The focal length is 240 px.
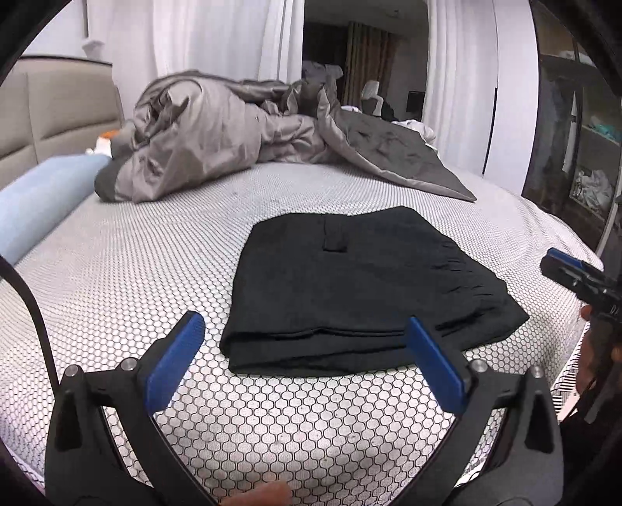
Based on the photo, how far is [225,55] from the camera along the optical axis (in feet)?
4.860

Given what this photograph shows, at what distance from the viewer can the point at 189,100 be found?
1.560ft

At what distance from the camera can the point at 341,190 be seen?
677 mm

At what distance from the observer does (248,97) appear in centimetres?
80.7

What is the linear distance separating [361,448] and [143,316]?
0.281m

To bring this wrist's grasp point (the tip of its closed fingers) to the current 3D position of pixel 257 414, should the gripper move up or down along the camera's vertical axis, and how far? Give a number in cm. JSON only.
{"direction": "down", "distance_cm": 11.2}

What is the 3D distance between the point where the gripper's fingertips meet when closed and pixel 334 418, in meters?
0.127

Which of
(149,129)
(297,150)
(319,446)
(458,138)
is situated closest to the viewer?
(319,446)

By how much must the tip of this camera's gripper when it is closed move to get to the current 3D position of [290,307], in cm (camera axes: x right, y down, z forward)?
(-1.3, 2.4, 10.1)

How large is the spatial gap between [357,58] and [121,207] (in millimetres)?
4956

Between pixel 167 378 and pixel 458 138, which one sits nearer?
pixel 167 378

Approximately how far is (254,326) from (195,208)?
0.407 m

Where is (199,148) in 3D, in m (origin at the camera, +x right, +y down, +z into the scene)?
(-0.269, -0.256, 0.547)

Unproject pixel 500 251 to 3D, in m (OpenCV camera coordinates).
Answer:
(0.485, 0.011, 0.448)

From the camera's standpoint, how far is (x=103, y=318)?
22.5 centimetres

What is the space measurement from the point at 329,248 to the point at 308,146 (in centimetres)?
72.5

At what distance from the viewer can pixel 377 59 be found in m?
3.558

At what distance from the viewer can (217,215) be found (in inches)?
19.43

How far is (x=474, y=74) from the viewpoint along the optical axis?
4.986ft

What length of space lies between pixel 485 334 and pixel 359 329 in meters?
0.173

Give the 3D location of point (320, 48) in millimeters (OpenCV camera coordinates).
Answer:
(305, -3644, 3301)

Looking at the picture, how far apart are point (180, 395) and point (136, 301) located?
155 mm

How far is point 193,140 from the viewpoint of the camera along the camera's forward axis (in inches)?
20.48

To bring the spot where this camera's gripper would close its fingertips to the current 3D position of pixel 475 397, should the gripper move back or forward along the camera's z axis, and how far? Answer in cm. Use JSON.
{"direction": "back", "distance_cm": 8.5}

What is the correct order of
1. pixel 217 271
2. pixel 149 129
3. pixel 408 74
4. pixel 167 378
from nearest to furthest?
pixel 167 378
pixel 217 271
pixel 149 129
pixel 408 74

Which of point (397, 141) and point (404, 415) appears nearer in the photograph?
point (404, 415)

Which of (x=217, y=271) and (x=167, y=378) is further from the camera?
(x=217, y=271)
